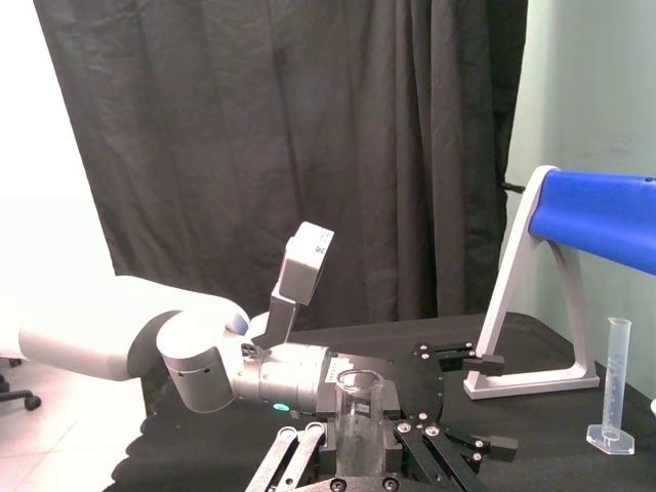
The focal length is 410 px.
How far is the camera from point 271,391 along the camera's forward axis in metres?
0.333

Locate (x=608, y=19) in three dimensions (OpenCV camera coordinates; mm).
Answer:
(562, -474, 815)

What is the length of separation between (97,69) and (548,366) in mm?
1332

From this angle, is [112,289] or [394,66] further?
[394,66]

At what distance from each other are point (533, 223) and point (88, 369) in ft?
1.544

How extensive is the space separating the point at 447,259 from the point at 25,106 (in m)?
1.690

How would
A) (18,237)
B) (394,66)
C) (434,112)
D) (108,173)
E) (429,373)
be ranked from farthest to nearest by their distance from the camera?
1. (18,237)
2. (108,173)
3. (394,66)
4. (434,112)
5. (429,373)

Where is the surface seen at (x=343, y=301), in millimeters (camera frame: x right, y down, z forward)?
(37, 153, 1250)

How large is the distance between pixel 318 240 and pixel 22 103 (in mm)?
1833

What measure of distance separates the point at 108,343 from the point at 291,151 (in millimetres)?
871

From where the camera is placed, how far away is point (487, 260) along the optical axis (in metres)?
0.847

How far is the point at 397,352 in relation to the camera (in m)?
0.615

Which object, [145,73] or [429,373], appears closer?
[429,373]

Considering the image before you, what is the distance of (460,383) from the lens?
0.529m

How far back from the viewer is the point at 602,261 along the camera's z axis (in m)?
0.920

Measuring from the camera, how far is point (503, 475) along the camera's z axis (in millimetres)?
380

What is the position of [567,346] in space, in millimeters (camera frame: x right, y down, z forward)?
(349, 140, 594)

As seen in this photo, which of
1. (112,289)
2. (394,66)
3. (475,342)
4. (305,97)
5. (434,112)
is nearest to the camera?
(112,289)

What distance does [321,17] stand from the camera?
1.057 m

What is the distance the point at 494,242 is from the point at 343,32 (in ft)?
2.222

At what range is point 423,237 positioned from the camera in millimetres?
981

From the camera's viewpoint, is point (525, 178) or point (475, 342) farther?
point (525, 178)

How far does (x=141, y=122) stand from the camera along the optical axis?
3.848 feet
